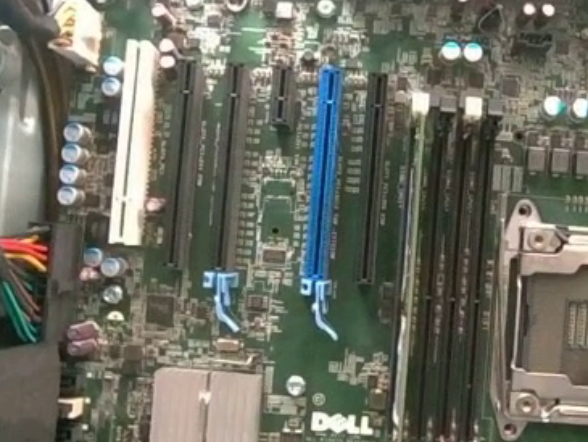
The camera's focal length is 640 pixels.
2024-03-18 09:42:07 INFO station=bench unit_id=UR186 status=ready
Q1. The spot at (179, 175) is how far from the camera? I need it in centimeters.
A1. approximately 28.1 cm

Q2. Is the separation between the spot at (184, 221) and the camera under 20 cm? Write 1 for yes and 0 for no.
A2. 0

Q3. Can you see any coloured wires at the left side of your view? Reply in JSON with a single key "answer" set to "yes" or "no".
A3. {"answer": "yes"}

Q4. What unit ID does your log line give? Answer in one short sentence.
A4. The unit ID in the log line is UR186.

Q5. Report the depth value at the ram near (418, 279). I need it in centimeters.
A5. approximately 27.1 cm

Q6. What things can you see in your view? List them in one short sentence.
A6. I can see a green circuit board with expansion slots, memory slots, a metal-framed CPU socket, capacitors, a grey heatsink and coloured wires.

Q7. The spot at (379, 79) — depth? I need it in centimeters.
A7. approximately 27.2 cm

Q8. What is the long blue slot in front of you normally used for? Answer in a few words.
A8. Plugging in an expansion card

